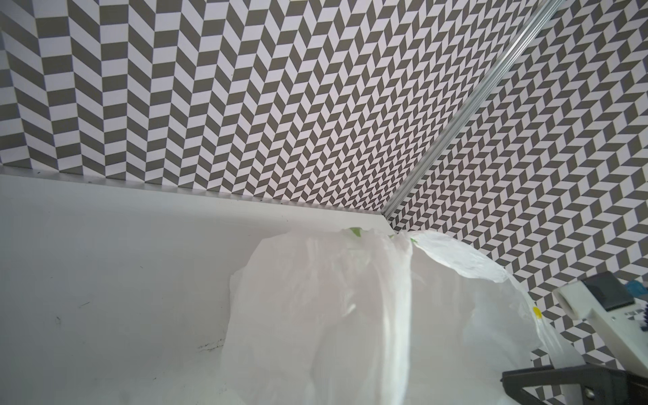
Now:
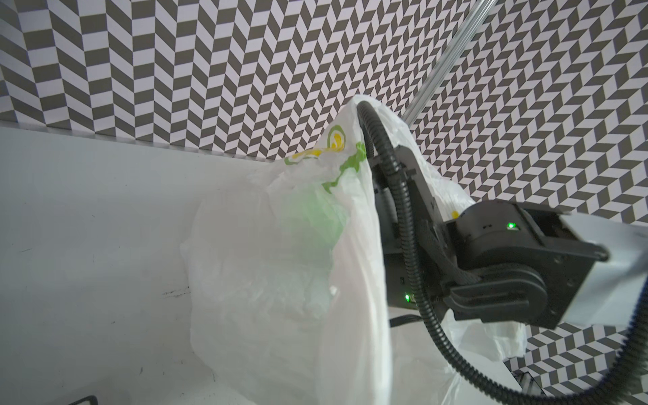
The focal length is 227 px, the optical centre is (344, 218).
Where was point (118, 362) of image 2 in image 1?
out of view
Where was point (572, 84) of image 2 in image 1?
[586, 148]
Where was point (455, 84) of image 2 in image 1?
[470, 137]
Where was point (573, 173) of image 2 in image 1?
[590, 232]
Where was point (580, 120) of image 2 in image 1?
[595, 182]
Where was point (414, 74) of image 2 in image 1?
[431, 127]
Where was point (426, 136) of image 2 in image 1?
[442, 182]
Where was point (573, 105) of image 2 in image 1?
[588, 167]
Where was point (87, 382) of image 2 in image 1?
out of view
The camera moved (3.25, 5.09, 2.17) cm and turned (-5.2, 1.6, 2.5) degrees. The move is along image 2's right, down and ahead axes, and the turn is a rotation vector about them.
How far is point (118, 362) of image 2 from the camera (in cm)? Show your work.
In image 1: out of view, so can't triangulate
Estimated depth ≈ 22.5 cm
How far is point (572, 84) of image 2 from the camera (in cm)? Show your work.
In image 1: (586, 148)
Lens distortion: small, but non-square pixels can throw off triangulation
Estimated depth ≈ 48.1 cm
